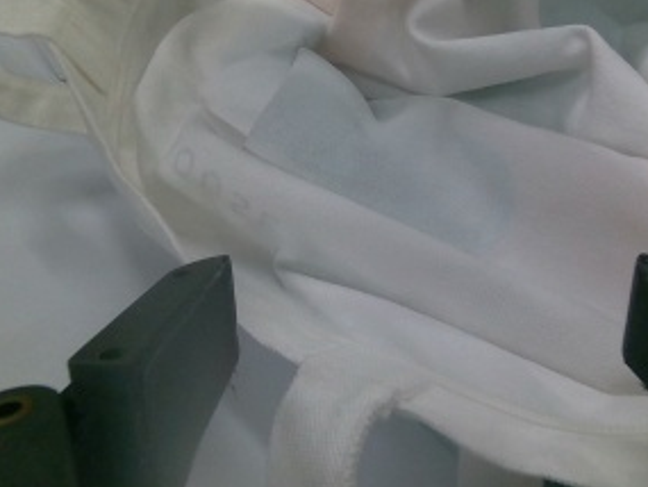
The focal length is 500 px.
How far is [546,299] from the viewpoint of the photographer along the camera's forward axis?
0.137 meters

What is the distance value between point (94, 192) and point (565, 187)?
0.216m

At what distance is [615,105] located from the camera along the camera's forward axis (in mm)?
165

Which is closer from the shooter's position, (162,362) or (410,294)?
(162,362)

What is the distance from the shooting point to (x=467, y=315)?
0.136 meters

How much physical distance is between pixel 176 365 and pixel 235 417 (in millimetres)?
107

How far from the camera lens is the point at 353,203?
0.152 meters

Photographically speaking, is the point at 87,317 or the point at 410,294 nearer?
the point at 410,294

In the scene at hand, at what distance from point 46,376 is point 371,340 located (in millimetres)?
130

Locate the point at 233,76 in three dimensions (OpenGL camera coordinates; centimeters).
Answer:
(-3.7, 7.0, -21.4)

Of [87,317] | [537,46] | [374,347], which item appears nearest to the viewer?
[374,347]

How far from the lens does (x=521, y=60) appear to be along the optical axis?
0.195 meters

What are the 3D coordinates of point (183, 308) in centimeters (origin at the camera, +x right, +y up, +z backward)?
(-2.1, -1.0, -7.7)

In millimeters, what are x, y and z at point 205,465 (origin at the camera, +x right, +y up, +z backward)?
(-37, -71, -163)

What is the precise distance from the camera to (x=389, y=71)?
0.743 ft

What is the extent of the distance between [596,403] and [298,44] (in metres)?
0.172

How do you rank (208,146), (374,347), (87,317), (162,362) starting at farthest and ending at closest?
(87,317) > (208,146) > (374,347) > (162,362)

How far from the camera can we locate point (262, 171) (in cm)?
15.5

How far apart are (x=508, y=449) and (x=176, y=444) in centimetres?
5.8

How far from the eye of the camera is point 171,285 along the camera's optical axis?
87mm

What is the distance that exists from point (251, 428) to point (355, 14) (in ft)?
0.576

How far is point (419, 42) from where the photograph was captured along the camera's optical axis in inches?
8.46

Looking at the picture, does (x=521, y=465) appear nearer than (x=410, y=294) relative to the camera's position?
Yes
